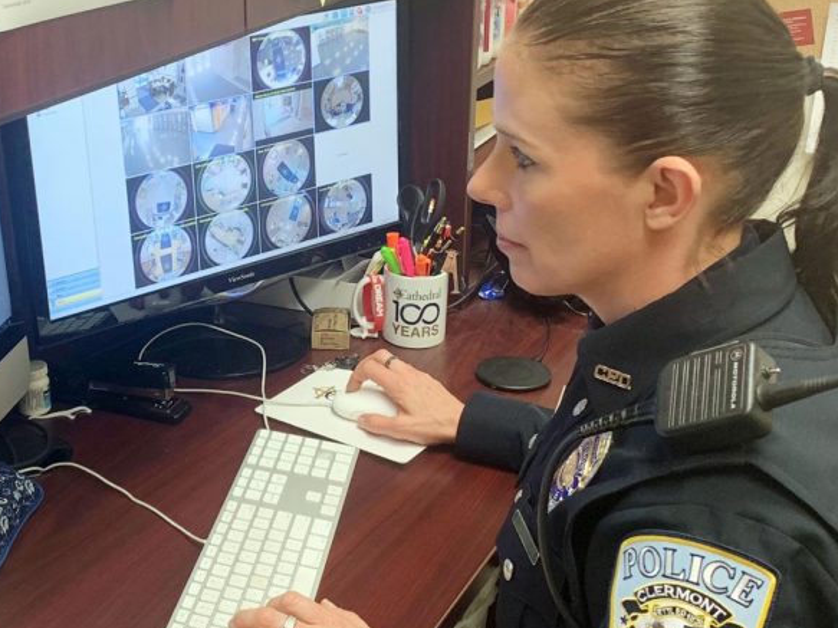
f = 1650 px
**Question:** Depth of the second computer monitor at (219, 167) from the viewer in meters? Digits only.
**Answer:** 2.03

